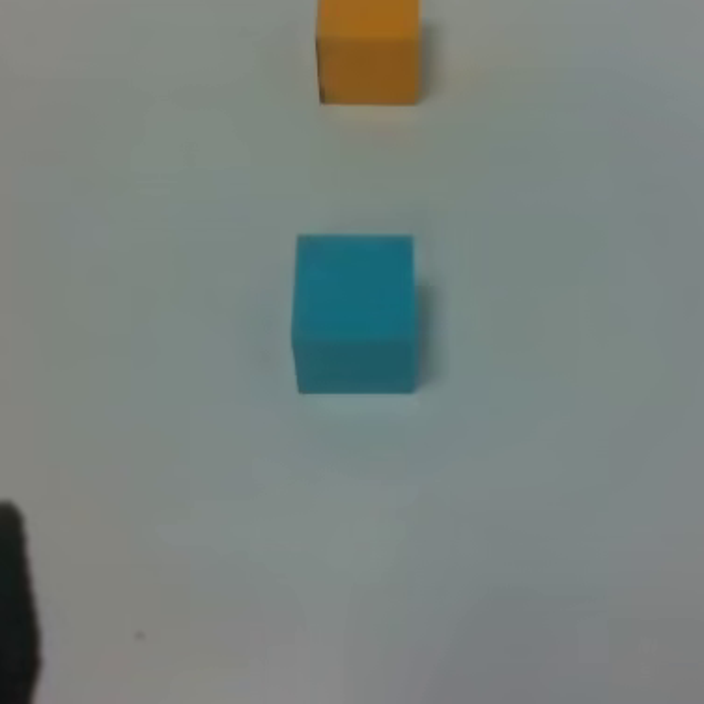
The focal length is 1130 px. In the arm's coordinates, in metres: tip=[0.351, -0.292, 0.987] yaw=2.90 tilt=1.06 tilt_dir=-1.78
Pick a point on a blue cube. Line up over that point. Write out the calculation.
Blue cube: pixel (355, 314)
Where the gripper would land: below the image
Gap right in the image ≈ -0.011 m
Gap up in the image ≈ 0.165 m
Image right, in the arm's axes = (cos(yaw), sin(yaw)) = (cos(2.90), sin(2.90)) = (-0.971, 0.239)
Image up, in the arm's axes = (-sin(yaw), cos(yaw)) = (-0.239, -0.971)
Move = gap right × image right + gap up × image up = -0.011 × (-0.971, 0.239) + 0.165 × (-0.239, -0.971) = (-0.029, -0.163) m
Target = tip + move = (0.351, -0.292) + (-0.029, -0.163) = (0.322, -0.455) m
Distance to move = √((-0.029)² + (-0.163)²) = 0.166 m
Lined up before the move (within 0.02 m)? 0.166 ≥ 0.02, so no
